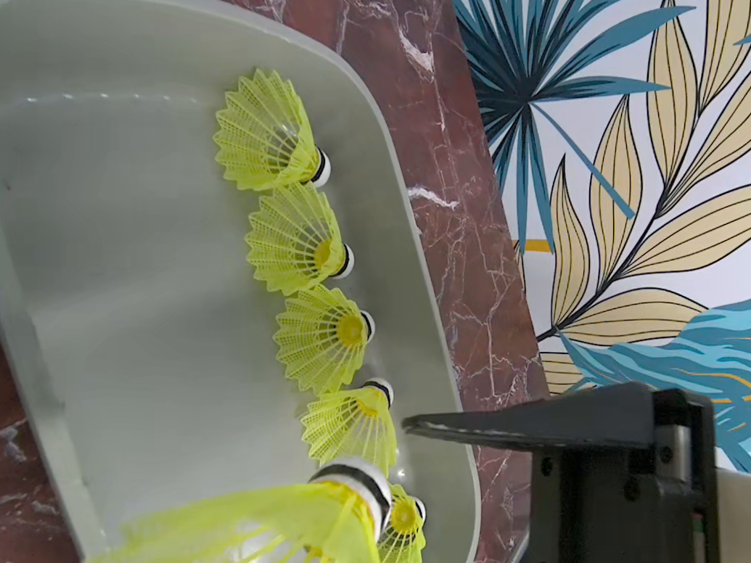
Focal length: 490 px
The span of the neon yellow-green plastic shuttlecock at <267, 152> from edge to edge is 62 mm.
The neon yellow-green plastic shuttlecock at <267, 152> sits 303 mm from the camera.
